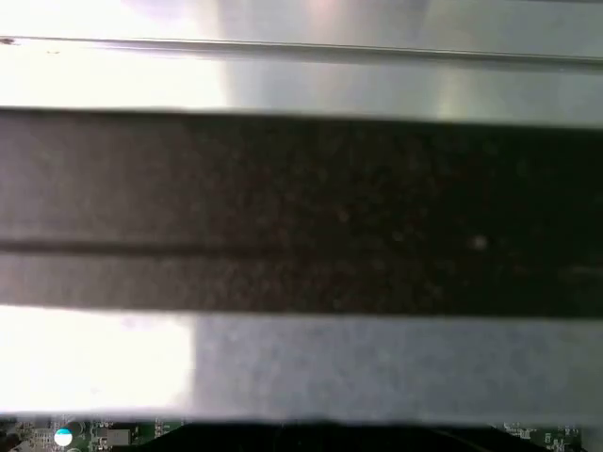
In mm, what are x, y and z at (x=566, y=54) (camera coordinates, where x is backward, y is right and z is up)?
(-193, 139, 93)

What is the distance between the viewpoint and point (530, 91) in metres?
0.20

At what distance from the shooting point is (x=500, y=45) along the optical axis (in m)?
0.19

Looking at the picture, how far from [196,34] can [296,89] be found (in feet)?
0.19

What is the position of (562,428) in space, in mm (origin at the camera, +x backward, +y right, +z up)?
(-172, 122, -93)

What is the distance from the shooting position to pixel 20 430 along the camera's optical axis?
0.549 ft

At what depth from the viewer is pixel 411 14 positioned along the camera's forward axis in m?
0.19

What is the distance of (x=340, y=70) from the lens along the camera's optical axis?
0.20m

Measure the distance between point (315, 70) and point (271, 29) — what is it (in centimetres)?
3.0

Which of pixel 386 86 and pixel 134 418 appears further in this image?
pixel 386 86

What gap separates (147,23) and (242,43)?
4.9 cm

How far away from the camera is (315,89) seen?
0.20 meters

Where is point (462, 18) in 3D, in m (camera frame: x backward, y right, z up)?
(-0.193, 0.084, 0.112)

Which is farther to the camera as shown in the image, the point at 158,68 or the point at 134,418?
the point at 158,68

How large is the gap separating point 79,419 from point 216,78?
0.18m

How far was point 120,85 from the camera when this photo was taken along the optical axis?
194 mm

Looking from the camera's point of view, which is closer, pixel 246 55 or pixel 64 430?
pixel 64 430

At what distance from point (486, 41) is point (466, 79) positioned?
0.068 feet

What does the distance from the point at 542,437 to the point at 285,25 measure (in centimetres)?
23.7

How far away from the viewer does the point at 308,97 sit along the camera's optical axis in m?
0.20

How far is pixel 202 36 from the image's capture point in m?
0.19
